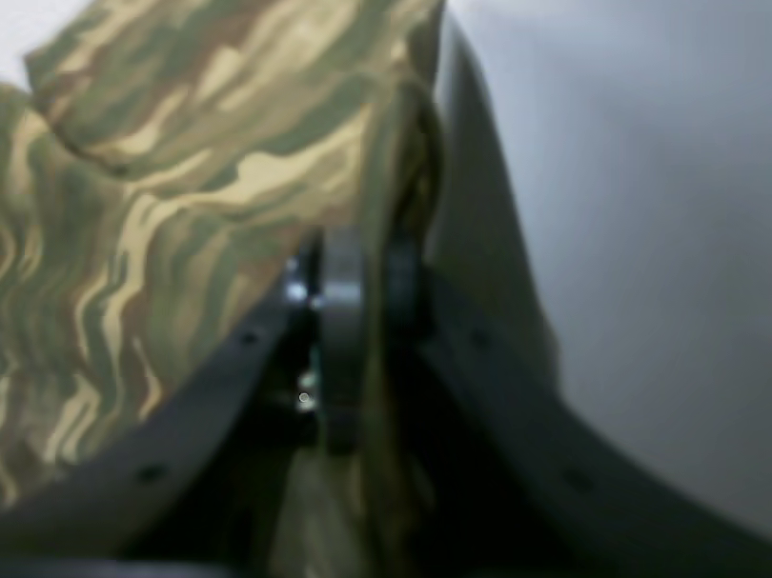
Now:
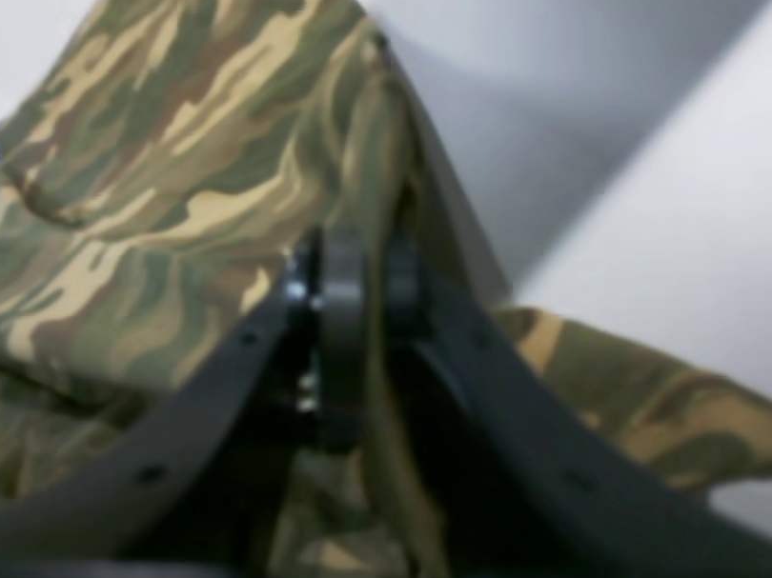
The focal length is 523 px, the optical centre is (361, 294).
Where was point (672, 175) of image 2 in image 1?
out of view
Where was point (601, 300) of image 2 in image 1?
out of view
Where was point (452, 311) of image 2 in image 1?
on the gripper
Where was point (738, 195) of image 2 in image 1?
out of view
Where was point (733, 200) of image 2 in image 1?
out of view
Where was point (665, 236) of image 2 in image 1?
out of view
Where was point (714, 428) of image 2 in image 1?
out of view
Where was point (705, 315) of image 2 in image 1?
out of view
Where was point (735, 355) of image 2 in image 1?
out of view
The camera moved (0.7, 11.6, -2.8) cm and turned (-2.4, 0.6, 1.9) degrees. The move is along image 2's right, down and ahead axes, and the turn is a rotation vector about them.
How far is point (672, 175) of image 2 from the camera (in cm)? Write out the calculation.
Same point in image 1: out of view, so can't triangulate
Depth ≈ 15.4 cm
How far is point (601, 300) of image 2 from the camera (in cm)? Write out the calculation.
Same point in image 1: out of view, so can't triangulate
Depth ≈ 15.7 cm
